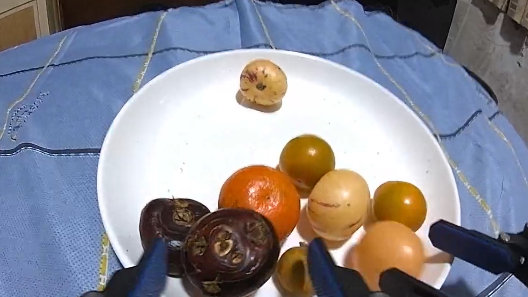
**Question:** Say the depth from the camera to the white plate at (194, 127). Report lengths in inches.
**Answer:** approx. 8.9 in

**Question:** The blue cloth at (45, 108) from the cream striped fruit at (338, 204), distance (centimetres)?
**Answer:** approx. 29.3 cm

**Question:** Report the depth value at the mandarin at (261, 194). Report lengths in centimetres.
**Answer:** approx. 14.5 cm

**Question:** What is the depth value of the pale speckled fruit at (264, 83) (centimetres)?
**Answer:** approx. 22.4 cm

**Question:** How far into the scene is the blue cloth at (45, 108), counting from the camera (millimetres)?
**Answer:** approx. 252 mm

